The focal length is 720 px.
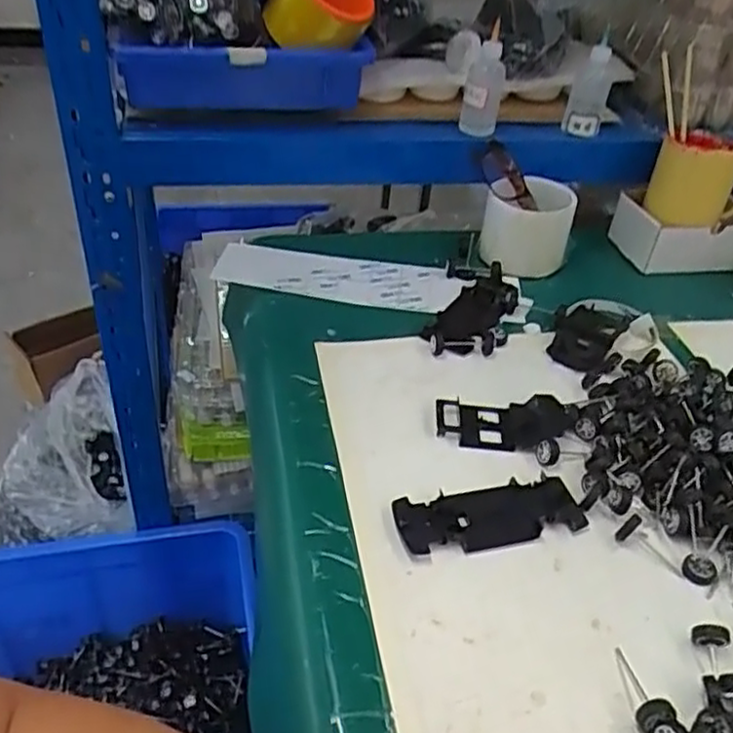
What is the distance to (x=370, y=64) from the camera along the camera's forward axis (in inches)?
28.48

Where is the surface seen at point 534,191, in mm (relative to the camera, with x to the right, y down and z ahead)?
(164, -171, 703)

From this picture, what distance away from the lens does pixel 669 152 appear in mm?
732

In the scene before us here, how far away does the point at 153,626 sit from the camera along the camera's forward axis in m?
1.077

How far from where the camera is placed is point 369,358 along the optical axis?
1.972 ft

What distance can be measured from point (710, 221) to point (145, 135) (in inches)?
22.96

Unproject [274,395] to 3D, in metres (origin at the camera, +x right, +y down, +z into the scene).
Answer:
(-0.074, 0.023, 0.570)

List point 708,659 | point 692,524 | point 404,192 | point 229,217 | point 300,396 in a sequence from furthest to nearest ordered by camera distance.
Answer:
point 229,217 → point 404,192 → point 300,396 → point 692,524 → point 708,659

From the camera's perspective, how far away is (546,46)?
79.2 centimetres

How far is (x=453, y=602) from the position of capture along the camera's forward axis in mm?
420

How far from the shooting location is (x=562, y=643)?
407mm

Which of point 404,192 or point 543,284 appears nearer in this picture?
point 543,284

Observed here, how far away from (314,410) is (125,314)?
1.098ft

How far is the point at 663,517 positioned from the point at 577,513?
5.8 cm

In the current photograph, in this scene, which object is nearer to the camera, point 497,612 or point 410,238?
point 497,612

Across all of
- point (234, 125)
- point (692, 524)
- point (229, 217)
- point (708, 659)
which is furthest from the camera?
point (229, 217)

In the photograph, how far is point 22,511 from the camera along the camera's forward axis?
1.110 m

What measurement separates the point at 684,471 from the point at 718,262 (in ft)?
1.168

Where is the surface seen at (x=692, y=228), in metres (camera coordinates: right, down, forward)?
(0.329, -0.139, 0.726)

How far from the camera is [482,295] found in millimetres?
688

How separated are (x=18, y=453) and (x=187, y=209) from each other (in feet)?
2.593

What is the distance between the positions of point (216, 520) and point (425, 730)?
2.268ft
